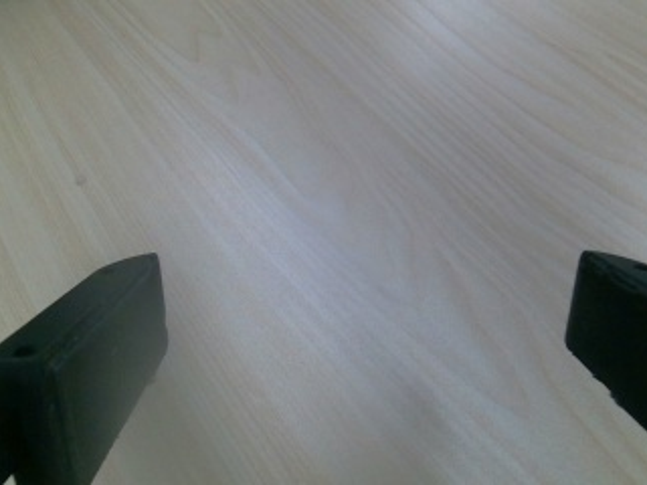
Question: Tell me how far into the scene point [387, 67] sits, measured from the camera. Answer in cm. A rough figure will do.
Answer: 24

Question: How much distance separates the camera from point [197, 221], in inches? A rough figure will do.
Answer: 8

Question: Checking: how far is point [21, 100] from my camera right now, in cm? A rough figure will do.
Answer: 23

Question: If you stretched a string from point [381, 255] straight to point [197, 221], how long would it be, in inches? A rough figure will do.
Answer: 3

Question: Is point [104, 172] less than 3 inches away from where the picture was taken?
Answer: Nope.

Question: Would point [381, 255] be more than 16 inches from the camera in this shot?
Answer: Nope.

